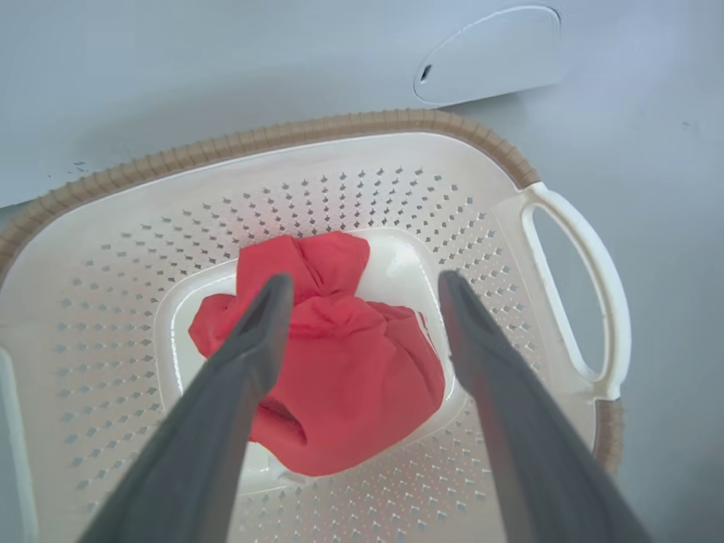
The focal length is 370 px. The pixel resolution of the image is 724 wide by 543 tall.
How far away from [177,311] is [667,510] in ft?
1.553

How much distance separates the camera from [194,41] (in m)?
0.200

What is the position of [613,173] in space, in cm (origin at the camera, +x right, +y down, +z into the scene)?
(26.0, -10.2, 37.0)

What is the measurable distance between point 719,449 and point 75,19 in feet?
1.915

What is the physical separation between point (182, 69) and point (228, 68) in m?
0.026

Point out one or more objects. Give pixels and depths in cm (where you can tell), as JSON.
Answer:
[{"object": "red clothes", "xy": [346, 377]}, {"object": "basket", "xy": [234, 142], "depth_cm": 20.4}]

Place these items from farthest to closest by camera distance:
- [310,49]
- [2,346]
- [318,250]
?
[318,250] → [310,49] → [2,346]

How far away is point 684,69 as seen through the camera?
39.6cm

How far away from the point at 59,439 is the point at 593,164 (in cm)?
47.3

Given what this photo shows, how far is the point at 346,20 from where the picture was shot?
206mm

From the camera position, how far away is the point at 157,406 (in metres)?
0.270

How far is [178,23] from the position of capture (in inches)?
7.33

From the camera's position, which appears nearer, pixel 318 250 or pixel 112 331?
pixel 112 331

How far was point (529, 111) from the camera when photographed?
1.216 feet

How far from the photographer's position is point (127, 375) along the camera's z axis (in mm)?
251

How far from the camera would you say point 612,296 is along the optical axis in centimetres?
19.2

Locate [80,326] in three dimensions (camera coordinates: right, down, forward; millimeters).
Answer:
(-163, 32, 218)

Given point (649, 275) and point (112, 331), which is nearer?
point (112, 331)
